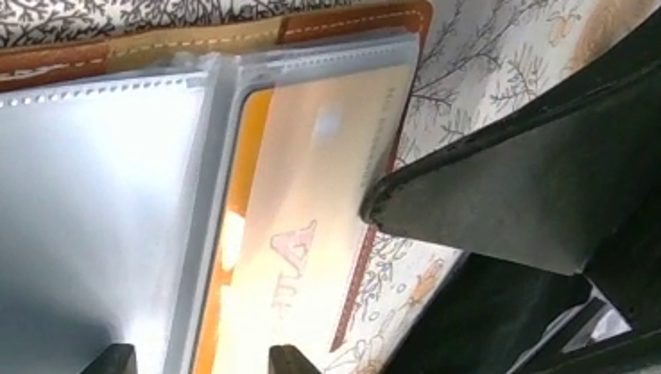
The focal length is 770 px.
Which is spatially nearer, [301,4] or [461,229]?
[301,4]

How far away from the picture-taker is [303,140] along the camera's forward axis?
15.9 cm

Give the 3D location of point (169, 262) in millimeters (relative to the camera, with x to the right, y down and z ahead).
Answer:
(-30, 14, 142)

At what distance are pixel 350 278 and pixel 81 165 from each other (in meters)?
0.11

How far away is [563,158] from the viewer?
198 millimetres

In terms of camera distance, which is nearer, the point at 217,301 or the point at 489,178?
the point at 217,301

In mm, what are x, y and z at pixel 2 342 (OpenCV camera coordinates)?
(-52, 25, 115)

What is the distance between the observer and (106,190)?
0.396 ft

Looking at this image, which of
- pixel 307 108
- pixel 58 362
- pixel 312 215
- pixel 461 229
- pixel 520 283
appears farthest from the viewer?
pixel 520 283

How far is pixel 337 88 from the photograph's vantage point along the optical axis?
0.16 m

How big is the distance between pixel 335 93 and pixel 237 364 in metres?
0.07

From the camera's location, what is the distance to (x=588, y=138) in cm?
19.7

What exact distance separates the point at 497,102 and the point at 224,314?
0.14 m

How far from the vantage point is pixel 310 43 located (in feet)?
0.51

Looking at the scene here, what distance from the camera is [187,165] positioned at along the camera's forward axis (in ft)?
0.44

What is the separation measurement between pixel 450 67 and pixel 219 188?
4.06 inches

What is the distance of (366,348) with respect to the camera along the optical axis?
279mm

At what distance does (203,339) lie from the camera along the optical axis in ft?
0.53

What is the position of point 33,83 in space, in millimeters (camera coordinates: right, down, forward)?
(-42, -15, 105)

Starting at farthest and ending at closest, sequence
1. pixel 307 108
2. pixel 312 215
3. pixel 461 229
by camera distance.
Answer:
1. pixel 461 229
2. pixel 312 215
3. pixel 307 108

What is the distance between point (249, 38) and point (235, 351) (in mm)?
73

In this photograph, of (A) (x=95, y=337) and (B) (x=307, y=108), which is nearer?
(A) (x=95, y=337)

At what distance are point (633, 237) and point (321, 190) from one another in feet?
0.32
